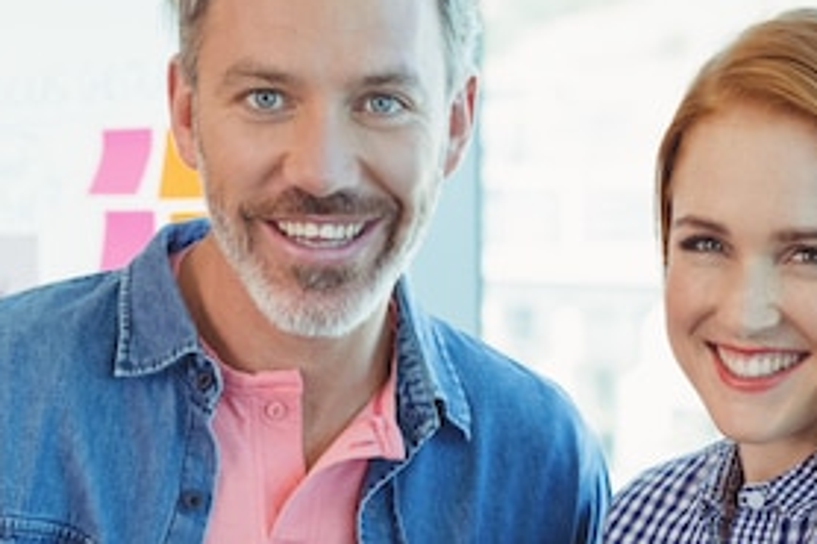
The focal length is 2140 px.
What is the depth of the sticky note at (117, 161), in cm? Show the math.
Edge pixels: (122, 128), (121, 195)
Real size ≈ 8.7 cm
Size in pixels = √((122 - 121)² + (195 - 128)²) = 67 px
Depth = focal length × real size / size in pixels = 2140 × 8.7 / 67 = 277.9 cm
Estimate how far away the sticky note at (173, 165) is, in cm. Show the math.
Edge pixels: (169, 133), (161, 199)
Real size ≈ 8.3 cm
Size in pixels = √((169 - 161)² + (199 - 133)²) = 66 px
Depth = focal length × real size / size in pixels = 2140 × 8.3 / 66 = 269.1 cm
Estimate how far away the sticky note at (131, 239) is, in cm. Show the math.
Edge pixels: (119, 210), (118, 267)
Real size ≈ 7.4 cm
Size in pixels = √((119 - 118)² + (267 - 210)²) = 57 px
Depth = focal length × real size / size in pixels = 2140 × 7.4 / 57 = 277.8 cm
